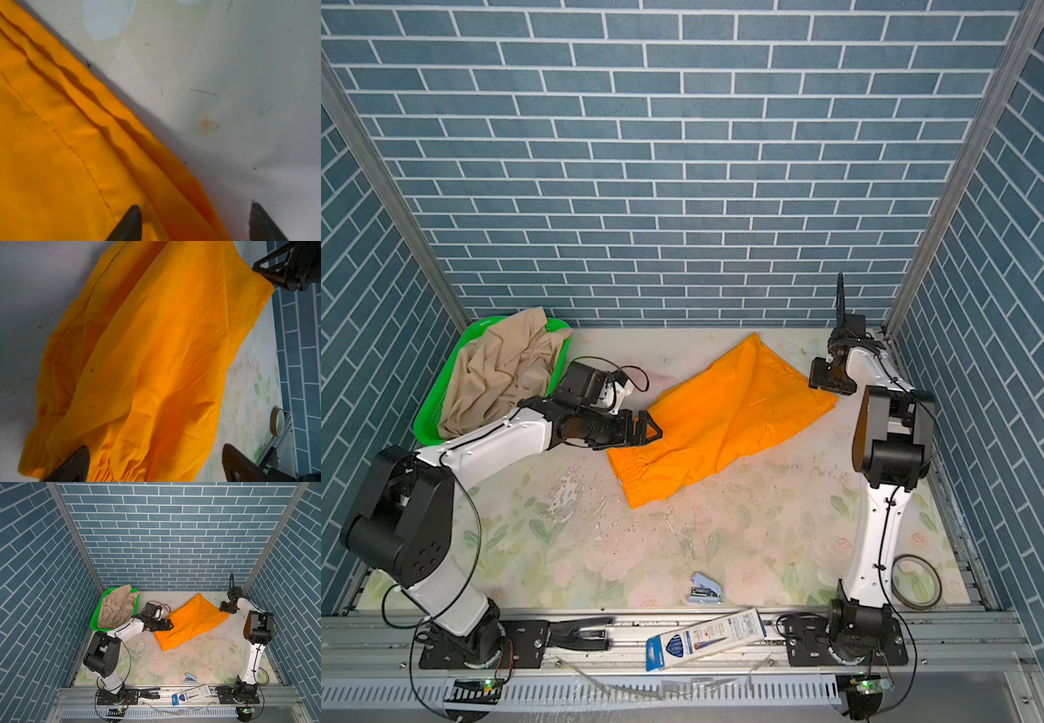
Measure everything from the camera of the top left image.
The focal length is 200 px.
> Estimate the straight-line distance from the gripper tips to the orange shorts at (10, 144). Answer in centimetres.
approximately 12 centimetres
